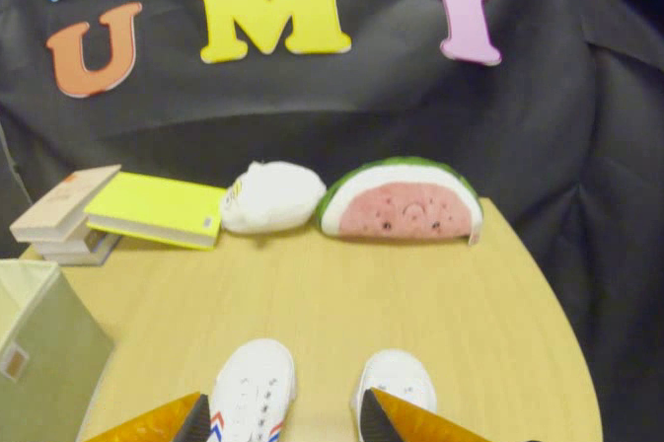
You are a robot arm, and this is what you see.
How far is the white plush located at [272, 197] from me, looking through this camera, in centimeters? 51.4 cm
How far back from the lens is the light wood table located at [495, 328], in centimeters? 34.8 cm
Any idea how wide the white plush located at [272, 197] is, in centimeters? 18.2 cm
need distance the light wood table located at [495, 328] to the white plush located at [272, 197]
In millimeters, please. 409 mm
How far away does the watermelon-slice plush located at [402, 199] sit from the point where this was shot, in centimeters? 47.1 cm
